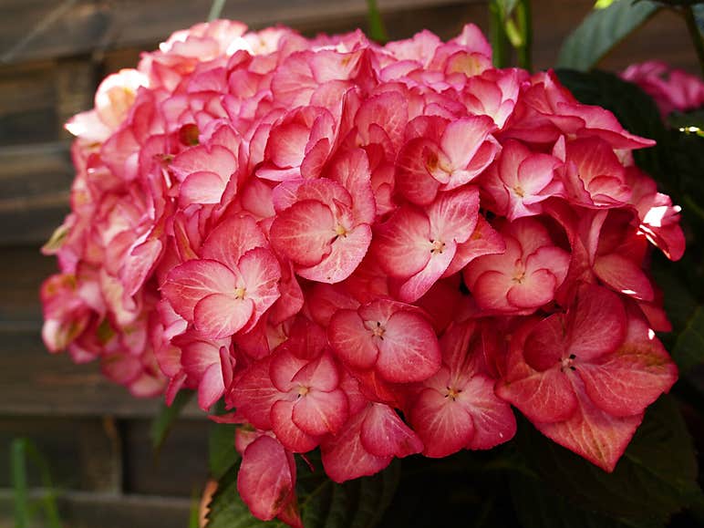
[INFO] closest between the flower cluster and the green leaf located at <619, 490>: flower cluster
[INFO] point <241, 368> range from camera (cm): 31.3
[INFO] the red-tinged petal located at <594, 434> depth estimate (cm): 30.3
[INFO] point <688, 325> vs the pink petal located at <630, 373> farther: point <688, 325>
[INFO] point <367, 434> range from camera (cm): 30.3
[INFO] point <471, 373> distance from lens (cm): 30.7
